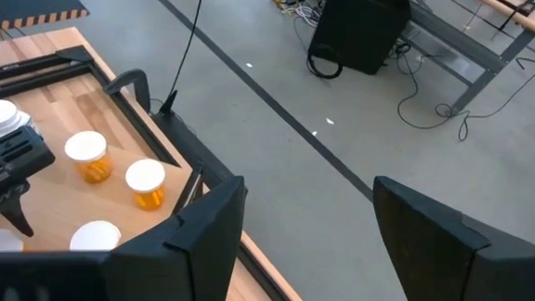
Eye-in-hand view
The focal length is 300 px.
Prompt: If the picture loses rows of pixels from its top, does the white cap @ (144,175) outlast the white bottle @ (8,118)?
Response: yes

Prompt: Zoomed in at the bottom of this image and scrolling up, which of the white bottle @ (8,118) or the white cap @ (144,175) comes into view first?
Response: the white cap

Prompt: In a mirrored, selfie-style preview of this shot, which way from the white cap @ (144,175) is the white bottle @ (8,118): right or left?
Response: right

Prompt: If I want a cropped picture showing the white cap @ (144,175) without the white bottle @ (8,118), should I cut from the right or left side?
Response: left

